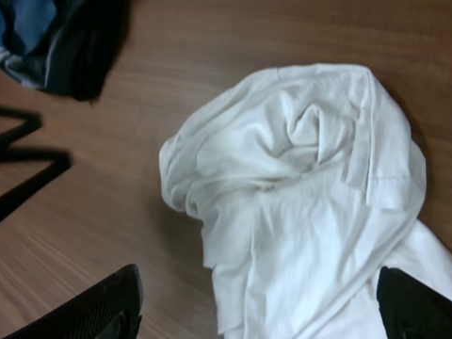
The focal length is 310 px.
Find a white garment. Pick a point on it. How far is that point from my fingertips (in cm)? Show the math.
Where the fingertips would meet: pixel (265, 281), depth ≈ 9.5 cm
White garment: pixel (293, 166), depth ≈ 27.4 cm
Ahead = object depth - fingertip depth = 27.4 - 9.5 = 17.9 cm
Right of the fingertips ≈ 2.4 cm
Down from the fingertips ≈ -3.7 cm
Straight-line distance = √(ahead² + right² + down²) = √(17.9² + 2.4² + (-3.7)²) = 18.4 cm
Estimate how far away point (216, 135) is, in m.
0.325
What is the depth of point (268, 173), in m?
0.278
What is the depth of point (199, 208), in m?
0.314
